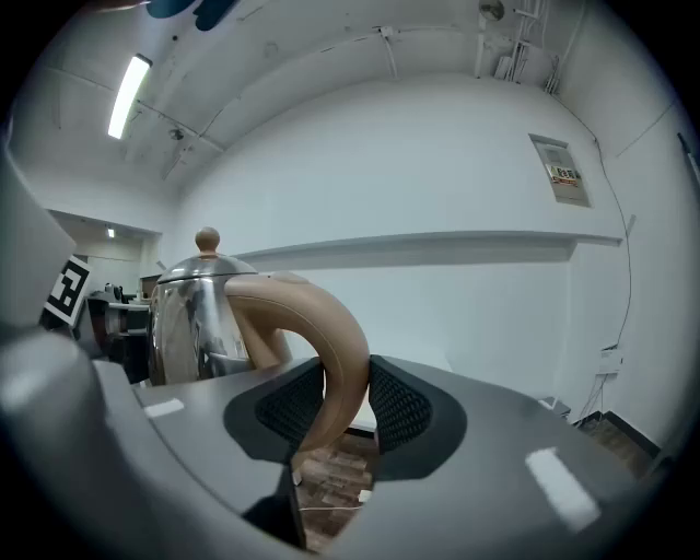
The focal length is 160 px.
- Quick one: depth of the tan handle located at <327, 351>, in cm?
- 9.5 centimeters
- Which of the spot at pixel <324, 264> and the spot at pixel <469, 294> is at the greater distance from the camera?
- the spot at pixel <324, 264>
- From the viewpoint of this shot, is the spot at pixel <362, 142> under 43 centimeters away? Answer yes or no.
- no
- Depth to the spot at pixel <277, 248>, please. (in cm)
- 116.7 centimeters
